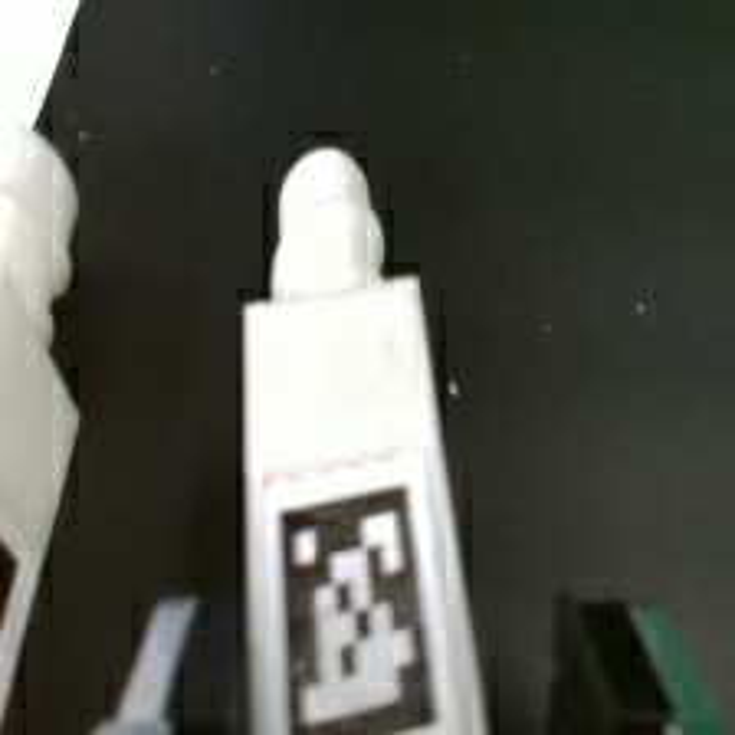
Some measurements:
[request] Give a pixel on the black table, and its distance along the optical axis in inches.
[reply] 559,296, 5 inches
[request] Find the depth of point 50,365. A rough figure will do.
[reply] 4 inches.
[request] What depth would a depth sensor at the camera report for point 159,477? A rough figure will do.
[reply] 4 inches.
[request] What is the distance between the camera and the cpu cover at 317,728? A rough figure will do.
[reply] I don't see the cpu cover anywhere in the frame.
